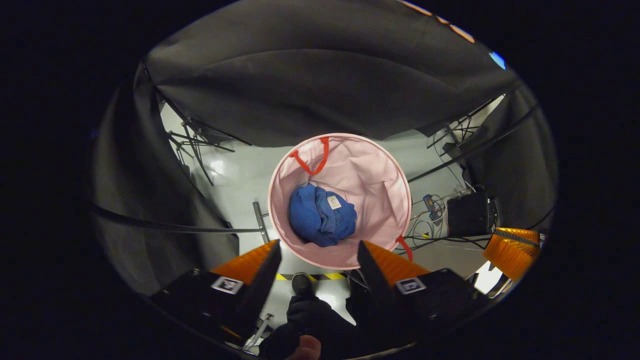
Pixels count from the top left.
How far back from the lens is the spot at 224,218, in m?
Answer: 0.819 meters.
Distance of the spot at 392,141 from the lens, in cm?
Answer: 84.6 centimeters.
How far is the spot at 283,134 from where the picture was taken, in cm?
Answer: 72.0 centimeters.
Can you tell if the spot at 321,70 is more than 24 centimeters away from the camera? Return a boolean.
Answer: True
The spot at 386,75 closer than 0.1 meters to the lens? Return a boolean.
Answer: False
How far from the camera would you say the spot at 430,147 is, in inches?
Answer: 33.4 inches.
